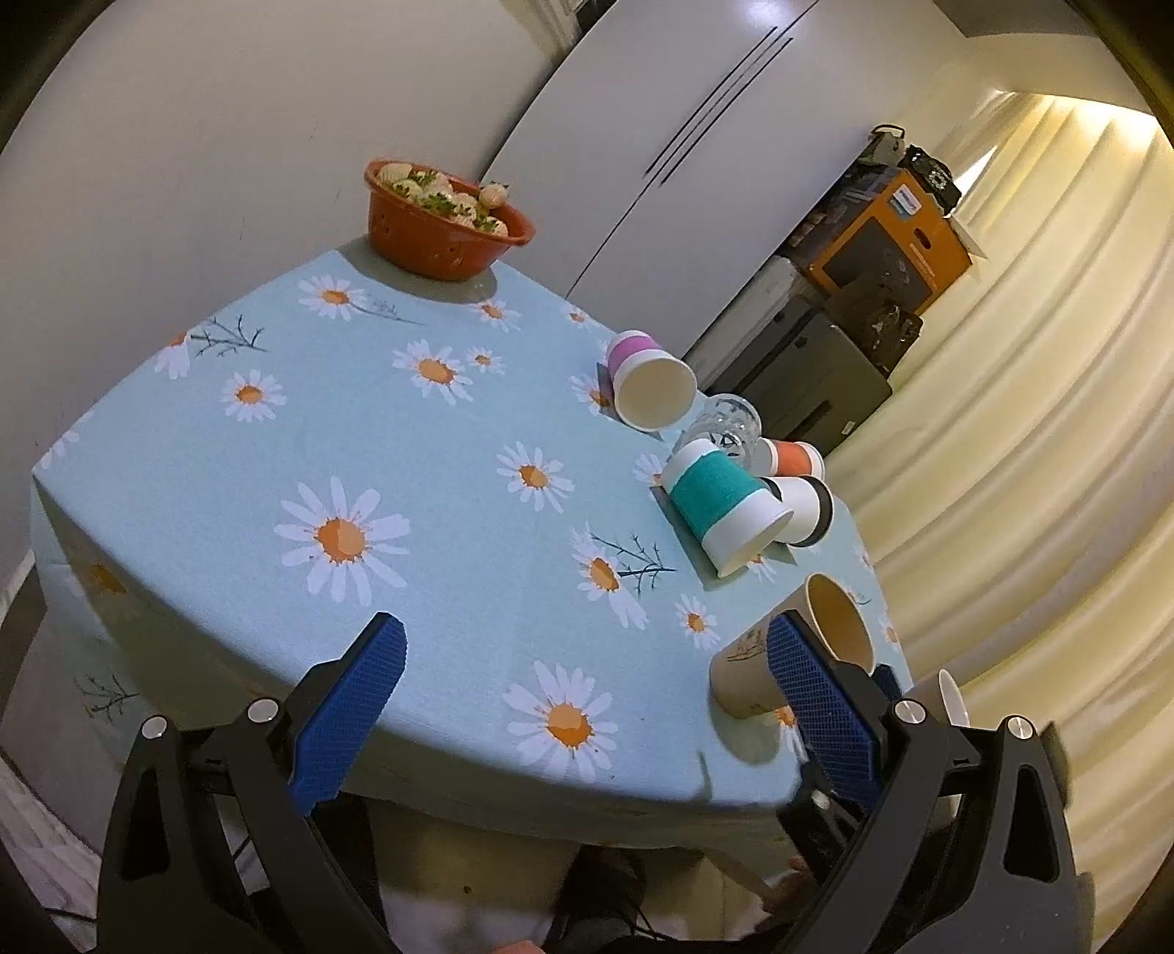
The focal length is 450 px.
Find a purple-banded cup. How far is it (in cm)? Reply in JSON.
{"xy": [649, 379], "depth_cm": 37.9}
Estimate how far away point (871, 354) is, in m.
1.116
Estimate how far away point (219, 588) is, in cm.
13.2
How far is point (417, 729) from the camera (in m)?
0.151
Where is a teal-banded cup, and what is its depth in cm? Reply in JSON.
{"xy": [722, 514], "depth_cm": 31.1}
